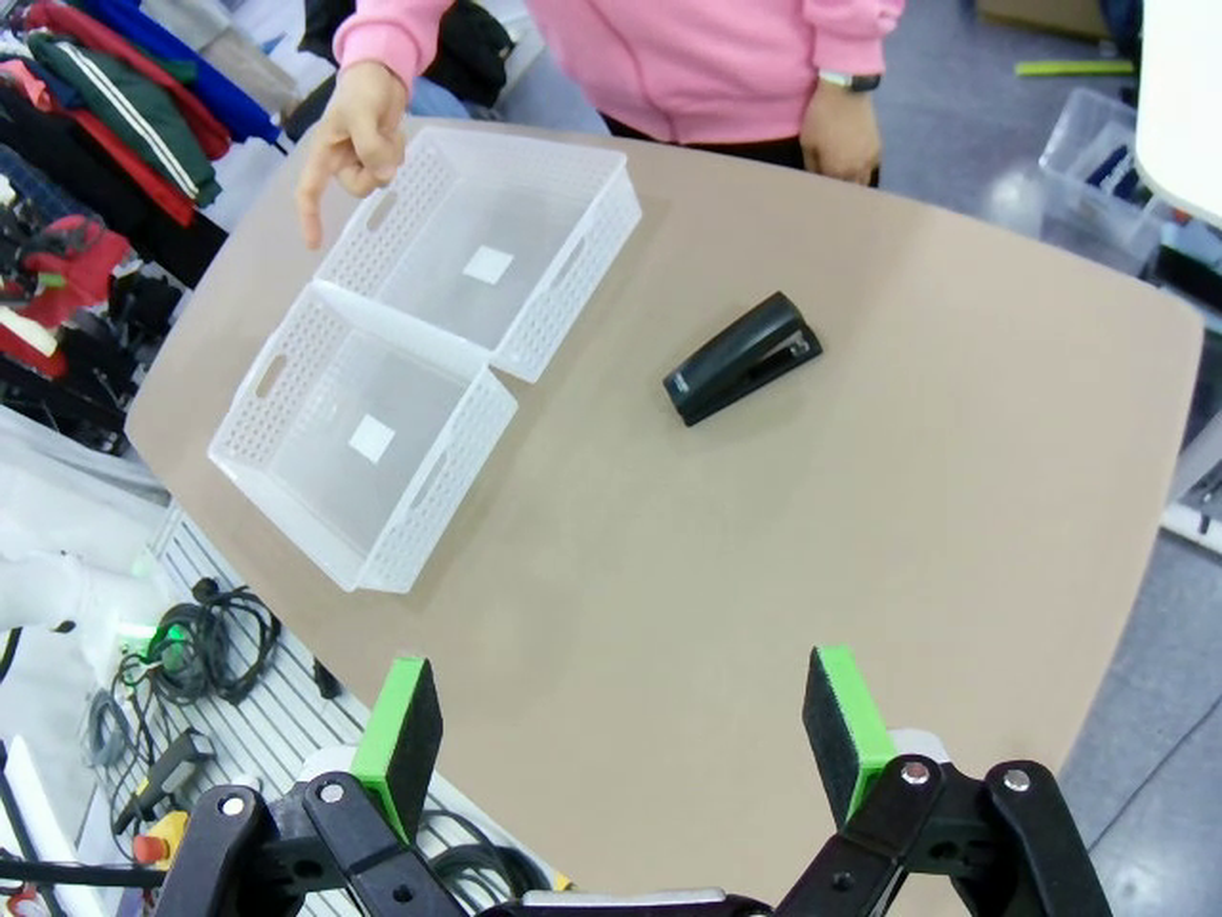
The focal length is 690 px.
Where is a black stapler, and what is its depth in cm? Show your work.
Pixel: (770, 342)
Endpoints: (670, 394), (802, 321)
Apparent size = sqrt((802 - 670)^2 + (394 - 321)^2) = 151 px
Physical size ≈ 10.9 cm
Depth = focal length * physical size / apparent size = 690 * 10.9 / 151 = 49.8 cm
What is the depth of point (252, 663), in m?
0.79
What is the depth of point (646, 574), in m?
0.50
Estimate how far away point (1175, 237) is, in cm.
81.7
